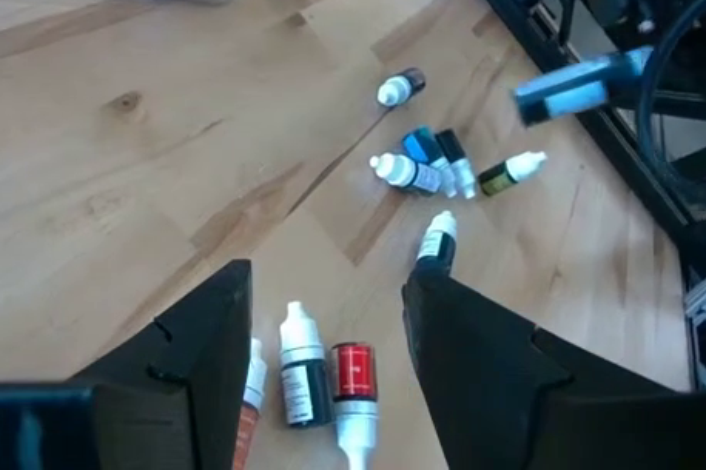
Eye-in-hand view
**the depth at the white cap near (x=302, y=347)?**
21.1 cm

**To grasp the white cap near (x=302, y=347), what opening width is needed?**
1.6 cm

